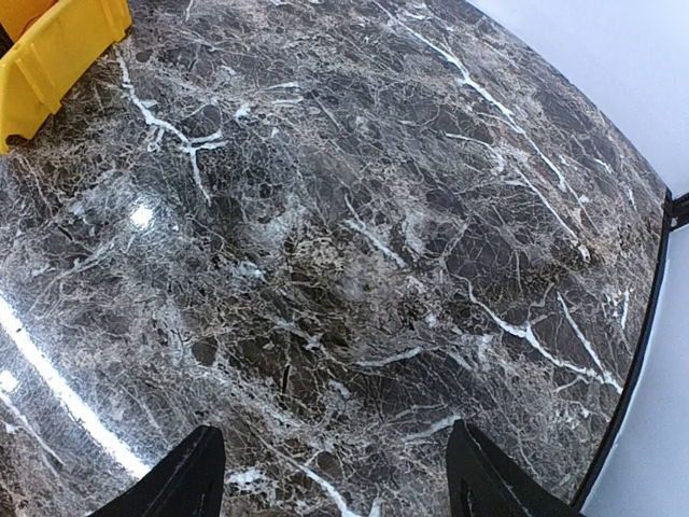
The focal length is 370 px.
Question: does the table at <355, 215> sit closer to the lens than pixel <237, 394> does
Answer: no

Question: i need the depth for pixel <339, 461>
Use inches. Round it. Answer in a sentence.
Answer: It's roughly 8 inches from the lens.

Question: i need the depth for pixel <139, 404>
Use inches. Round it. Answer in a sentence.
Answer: I'd estimate 7 inches.

